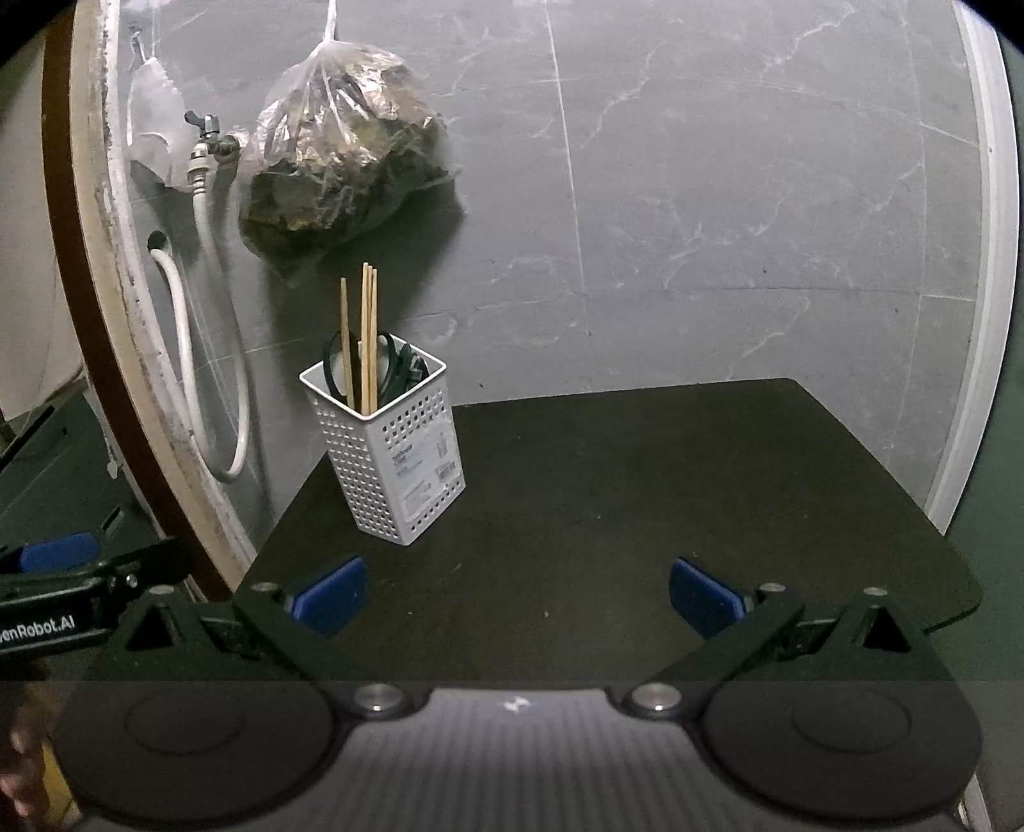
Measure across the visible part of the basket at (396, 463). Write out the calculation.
Physical span ≈ 12.6 cm
Edge pixels: (332, 465), (452, 419)
Span in pixels = √((452 - 332)² + (465 - 419)²) = 129 px
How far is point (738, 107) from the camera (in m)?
0.466
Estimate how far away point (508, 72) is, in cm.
46.7
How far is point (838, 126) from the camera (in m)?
0.451
